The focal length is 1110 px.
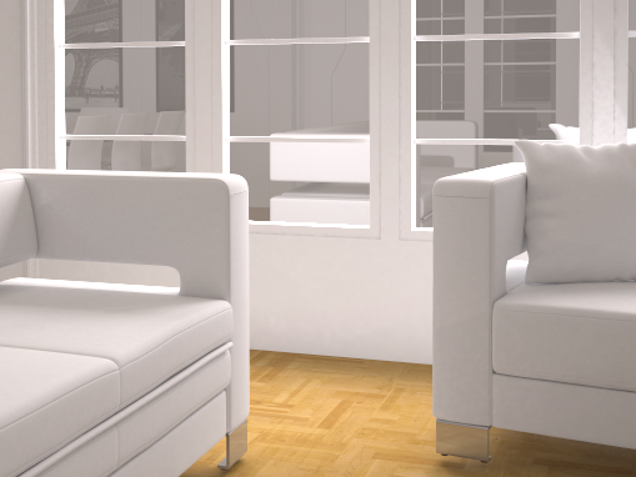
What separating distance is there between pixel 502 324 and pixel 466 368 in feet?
0.59

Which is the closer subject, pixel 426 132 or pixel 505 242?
pixel 505 242

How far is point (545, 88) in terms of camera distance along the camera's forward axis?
4345 mm

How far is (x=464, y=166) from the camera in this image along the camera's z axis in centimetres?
446

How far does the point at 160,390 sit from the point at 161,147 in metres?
2.29

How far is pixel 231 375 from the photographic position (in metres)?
3.20

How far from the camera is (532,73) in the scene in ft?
14.3

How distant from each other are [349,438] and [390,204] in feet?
3.97

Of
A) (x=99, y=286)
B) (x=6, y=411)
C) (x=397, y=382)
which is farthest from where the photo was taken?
(x=397, y=382)

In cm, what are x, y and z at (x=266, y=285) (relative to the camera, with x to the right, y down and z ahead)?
(-22, 19, 469)

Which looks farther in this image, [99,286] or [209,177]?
[99,286]

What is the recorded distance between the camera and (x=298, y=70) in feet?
15.1

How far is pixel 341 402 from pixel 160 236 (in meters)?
1.12

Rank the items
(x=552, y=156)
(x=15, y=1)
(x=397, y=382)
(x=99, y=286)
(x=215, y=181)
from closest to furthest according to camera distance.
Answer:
(x=215, y=181) → (x=99, y=286) → (x=552, y=156) → (x=397, y=382) → (x=15, y=1)

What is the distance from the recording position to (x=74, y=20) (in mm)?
4823

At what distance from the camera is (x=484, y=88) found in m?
4.40

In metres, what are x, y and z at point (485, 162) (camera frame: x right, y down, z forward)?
(0.65, -0.30, 4.44)

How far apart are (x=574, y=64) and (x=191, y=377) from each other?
2.18m

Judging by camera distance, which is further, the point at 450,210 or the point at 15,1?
the point at 15,1

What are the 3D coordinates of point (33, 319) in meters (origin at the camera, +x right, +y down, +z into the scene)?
(-0.71, 0.20, 2.76)

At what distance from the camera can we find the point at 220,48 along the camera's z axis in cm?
462

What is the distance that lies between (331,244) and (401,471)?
4.75 ft

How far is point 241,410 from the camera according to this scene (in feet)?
10.8
